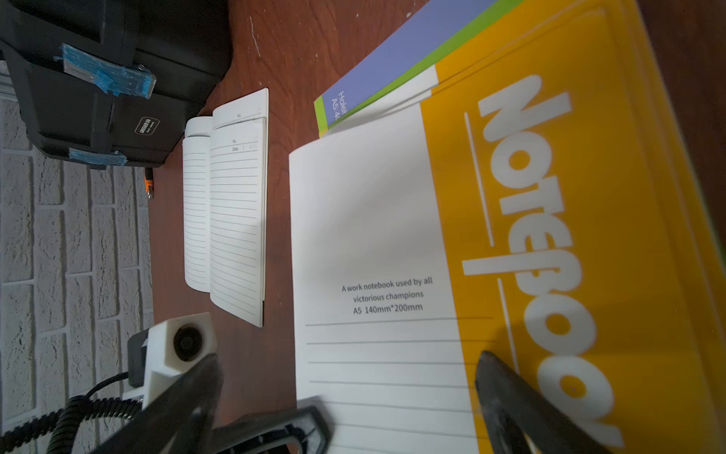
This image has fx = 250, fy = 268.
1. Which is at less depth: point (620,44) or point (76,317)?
The closer one is point (620,44).
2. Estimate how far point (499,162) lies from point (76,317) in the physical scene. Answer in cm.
Roughly 88.7 centimetres.
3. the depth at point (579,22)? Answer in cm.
About 9.0 centimetres.
